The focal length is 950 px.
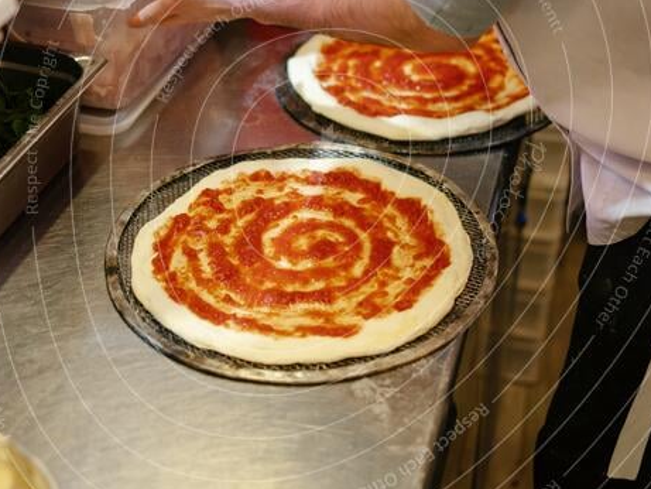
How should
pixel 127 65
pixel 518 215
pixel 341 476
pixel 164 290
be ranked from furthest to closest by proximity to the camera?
pixel 518 215, pixel 127 65, pixel 164 290, pixel 341 476

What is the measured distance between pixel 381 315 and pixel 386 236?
0.48 ft

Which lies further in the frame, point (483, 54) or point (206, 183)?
point (483, 54)

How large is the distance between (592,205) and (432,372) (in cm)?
26

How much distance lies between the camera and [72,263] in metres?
1.00

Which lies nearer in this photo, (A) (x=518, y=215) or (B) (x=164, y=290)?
(B) (x=164, y=290)

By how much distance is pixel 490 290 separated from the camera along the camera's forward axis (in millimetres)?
993

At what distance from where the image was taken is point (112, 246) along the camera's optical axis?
102 centimetres

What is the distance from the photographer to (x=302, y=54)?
4.55 ft

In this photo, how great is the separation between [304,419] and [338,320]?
136 mm

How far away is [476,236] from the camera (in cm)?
107

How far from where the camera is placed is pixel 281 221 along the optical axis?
3.57 ft

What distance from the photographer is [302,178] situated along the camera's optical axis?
3.78ft

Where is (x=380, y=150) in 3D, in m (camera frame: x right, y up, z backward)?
(0.07, 0.12, -1.23)

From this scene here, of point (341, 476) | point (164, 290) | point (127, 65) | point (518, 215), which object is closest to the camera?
point (341, 476)

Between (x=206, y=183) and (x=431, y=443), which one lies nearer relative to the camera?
(x=431, y=443)

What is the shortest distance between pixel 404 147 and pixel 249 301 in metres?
0.36

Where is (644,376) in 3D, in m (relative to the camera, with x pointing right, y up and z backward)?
(0.35, -0.15, -1.06)

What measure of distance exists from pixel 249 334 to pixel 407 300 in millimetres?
170

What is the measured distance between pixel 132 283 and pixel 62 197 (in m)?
0.18

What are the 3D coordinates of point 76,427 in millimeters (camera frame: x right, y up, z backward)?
(-214, -157, -824)

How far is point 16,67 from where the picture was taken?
1072mm

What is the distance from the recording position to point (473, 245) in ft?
3.45
